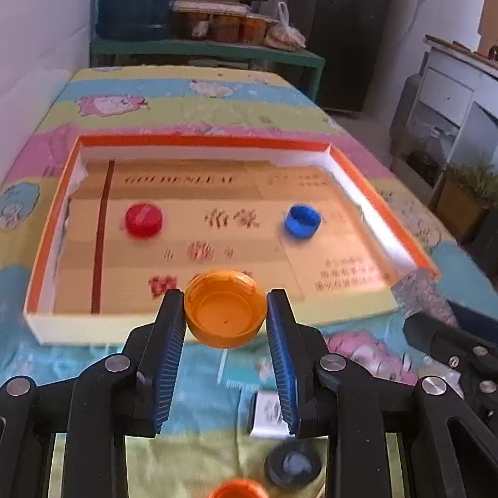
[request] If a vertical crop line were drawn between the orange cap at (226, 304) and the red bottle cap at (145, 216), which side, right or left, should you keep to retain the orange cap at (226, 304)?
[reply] Right
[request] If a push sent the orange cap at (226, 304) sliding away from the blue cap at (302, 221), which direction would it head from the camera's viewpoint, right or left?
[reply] Left
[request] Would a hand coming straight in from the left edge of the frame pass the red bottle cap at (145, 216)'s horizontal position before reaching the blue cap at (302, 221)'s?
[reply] Yes
